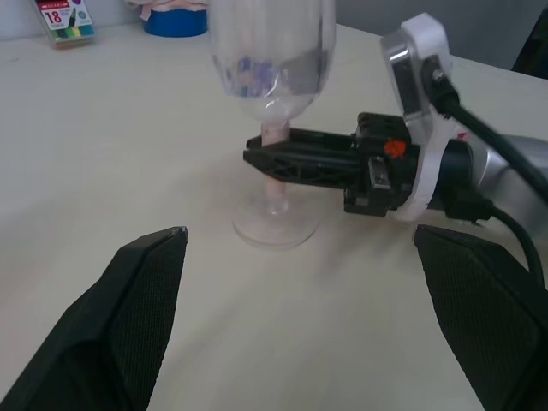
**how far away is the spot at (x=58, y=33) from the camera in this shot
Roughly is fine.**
The spot at (x=58, y=33) sits about 497 millimeters away.

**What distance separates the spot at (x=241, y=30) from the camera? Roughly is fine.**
The depth is 161 millimeters.

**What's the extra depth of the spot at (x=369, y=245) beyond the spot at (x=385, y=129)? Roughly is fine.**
Close to 43 millimeters.

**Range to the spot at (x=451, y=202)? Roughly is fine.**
About 186 millimeters.

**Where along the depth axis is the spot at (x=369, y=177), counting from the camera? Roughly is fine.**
Maybe 189 millimeters.

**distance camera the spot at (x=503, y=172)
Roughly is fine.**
It's 186 millimeters away.

